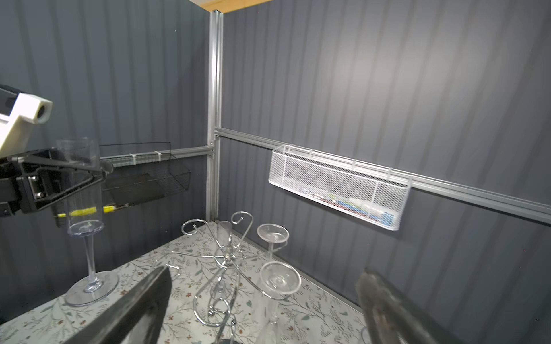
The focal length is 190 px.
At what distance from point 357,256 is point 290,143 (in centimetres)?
44.6

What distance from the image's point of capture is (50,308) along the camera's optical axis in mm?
560

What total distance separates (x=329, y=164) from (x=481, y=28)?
434 millimetres

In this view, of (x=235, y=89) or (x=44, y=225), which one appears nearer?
(x=44, y=225)

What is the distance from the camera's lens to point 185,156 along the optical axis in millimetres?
886

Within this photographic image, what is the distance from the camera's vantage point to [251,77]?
31.88 inches

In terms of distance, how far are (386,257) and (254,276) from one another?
1.522 feet

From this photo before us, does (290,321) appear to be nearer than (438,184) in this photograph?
No

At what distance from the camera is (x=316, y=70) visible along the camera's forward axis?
0.642 meters

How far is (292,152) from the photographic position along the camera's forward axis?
28.49 inches

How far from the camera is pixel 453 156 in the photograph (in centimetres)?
47.6

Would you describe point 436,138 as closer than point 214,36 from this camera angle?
Yes

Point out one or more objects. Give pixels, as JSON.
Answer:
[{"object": "upright wine glass", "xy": [85, 191]}, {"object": "chrome wine glass rack", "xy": [221, 261]}]

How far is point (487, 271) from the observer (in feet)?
1.559

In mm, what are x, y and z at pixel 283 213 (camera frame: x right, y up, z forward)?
(75, -183, 827)

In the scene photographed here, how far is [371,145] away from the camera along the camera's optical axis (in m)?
0.581

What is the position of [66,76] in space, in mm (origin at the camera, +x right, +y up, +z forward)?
(-559, 242, 541)

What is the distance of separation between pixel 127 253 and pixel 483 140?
1.182 m
